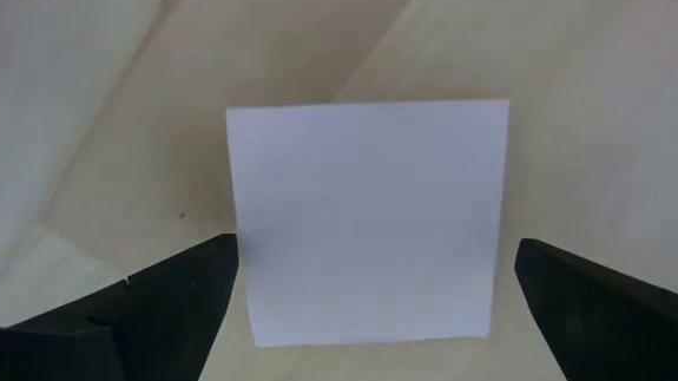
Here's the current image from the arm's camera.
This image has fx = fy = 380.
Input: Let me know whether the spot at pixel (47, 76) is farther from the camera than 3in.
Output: yes
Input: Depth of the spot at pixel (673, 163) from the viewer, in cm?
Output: The spot at pixel (673, 163) sits about 11.6cm away.
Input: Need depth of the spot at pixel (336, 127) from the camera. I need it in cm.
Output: It's roughly 10.5cm from the lens.
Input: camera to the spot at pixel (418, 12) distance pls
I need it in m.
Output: 0.102m.
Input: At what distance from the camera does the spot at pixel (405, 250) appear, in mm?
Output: About 115mm.
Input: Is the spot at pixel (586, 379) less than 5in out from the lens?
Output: yes
